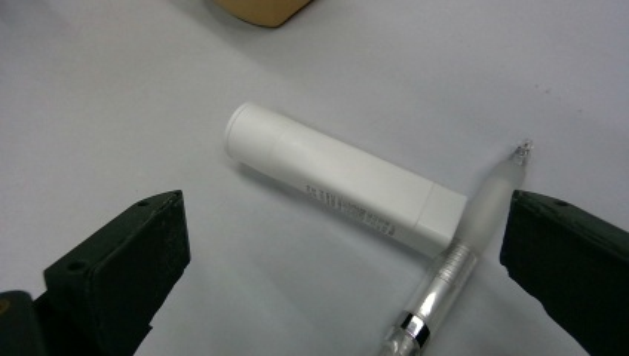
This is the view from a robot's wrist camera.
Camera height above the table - 11.7 centimeters.
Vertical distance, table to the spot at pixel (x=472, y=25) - 0.0 centimeters.
